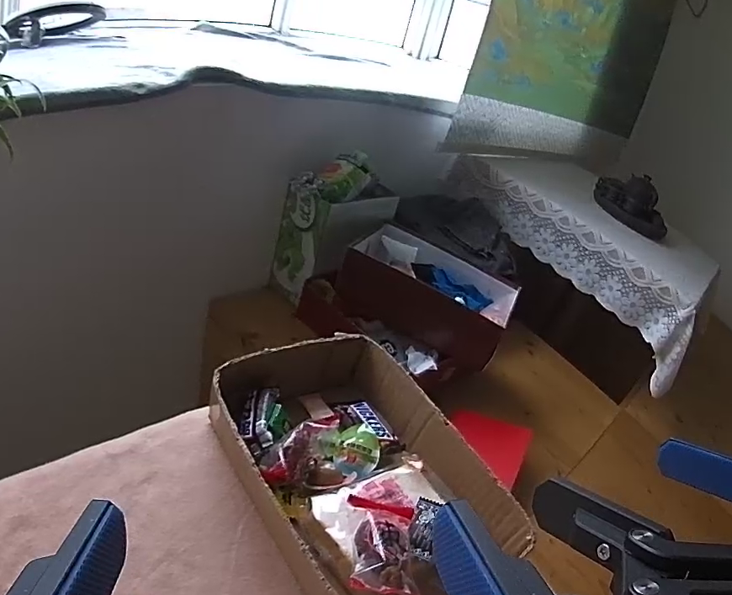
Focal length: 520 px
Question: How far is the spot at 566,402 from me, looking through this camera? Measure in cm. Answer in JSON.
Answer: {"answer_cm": 105.8}

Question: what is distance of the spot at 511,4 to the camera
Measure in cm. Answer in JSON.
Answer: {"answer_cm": 104.0}

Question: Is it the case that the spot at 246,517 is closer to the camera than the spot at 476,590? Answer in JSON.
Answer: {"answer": false}

